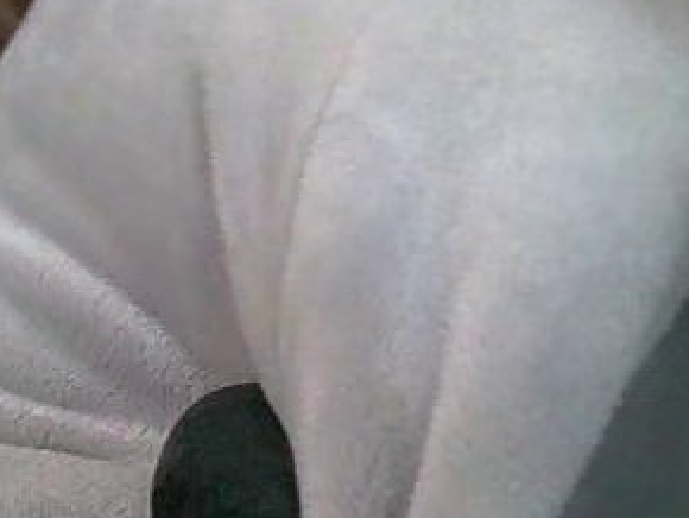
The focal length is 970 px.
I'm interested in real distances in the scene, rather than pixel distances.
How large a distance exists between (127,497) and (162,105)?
0.140 feet

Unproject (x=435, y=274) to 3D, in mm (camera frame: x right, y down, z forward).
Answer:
(6, 1, 64)

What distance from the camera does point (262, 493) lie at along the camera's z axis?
0.066m

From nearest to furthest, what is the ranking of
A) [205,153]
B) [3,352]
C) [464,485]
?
1. [464,485]
2. [205,153]
3. [3,352]

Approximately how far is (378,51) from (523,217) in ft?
0.062

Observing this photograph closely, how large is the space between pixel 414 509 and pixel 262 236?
27 millimetres

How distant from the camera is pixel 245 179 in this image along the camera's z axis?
0.082 m

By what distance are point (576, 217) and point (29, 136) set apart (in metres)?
0.083

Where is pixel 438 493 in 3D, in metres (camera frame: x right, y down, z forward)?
(0.006, 0.015, 0.060)

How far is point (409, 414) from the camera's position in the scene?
0.062m

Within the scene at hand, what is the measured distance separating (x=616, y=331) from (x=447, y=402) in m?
0.011

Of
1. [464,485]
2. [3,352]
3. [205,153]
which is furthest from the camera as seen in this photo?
[3,352]

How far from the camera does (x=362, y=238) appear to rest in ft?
0.221

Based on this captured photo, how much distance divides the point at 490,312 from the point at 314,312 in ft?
0.042

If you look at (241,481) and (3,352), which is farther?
(3,352)

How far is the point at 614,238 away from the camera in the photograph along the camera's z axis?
2.49 inches

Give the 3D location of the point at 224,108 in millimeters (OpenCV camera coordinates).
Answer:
(-11, -13, 88)

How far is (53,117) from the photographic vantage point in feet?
0.393

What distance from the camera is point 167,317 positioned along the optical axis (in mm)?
109

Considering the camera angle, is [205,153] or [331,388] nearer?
[331,388]

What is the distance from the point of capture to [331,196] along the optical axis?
0.230 feet

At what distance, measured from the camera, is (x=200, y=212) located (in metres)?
0.097

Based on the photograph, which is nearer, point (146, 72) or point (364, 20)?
point (364, 20)
